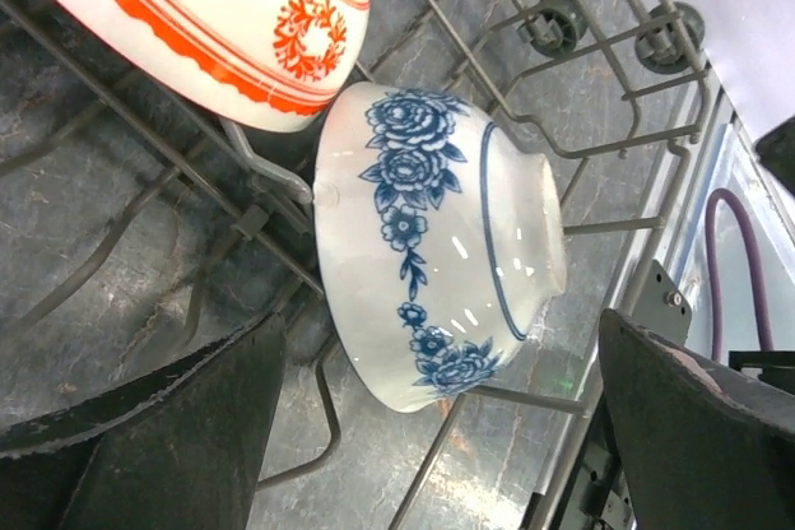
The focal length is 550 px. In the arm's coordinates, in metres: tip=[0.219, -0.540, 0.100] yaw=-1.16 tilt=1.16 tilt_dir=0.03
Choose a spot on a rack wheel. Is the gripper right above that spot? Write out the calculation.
Rack wheel: pixel (556, 28)
Where the gripper would land: (439, 322)
Offset right in the image ~ 0.114 m
Offset up in the image ~ 0.148 m
Image right, in the arm's axes = (cos(yaw), sin(yaw)) = (cos(-1.16), sin(-1.16)) = (0.399, -0.917)
Image up, in the arm's axes = (-sin(yaw), cos(yaw)) = (0.917, 0.399)
Move = offset right * image right + offset up * image up = 0.114 * (0.399, -0.917) + 0.148 * (0.917, 0.399) = (0.181, -0.045) m
New position = tip + move = (0.219, -0.540) + (0.181, -0.045) = (0.400, -0.585) m
Distance to move = sqrt(0.181**2 + (-0.045)**2) = 0.187 m
Lined up (within 0.02 m)? 0.187 >= 0.02, so no
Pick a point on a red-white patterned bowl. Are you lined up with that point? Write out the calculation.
Red-white patterned bowl: pixel (233, 19)
Where the gripper would land: (439, 322)
Offset right in the image ~ -0.058 m
Offset up in the image ~ 0.065 m
Image right, in the arm's axes = (cos(yaw), sin(yaw)) = (cos(-1.16), sin(-1.16)) = (0.399, -0.917)
Image up, in the arm's axes = (-sin(yaw), cos(yaw)) = (0.917, 0.399)
Move = offset right * image right + offset up * image up = -0.058 * (0.399, -0.917) + 0.065 * (0.917, 0.399) = (0.036, 0.079) m
New position = tip + move = (0.219, -0.540) + (0.036, 0.079) = (0.255, -0.461) m
Distance to move = sqrt(0.036**2 + 0.079**2) = 0.087 m
Lined up (within 0.02 m)? 0.087 >= 0.02, so no
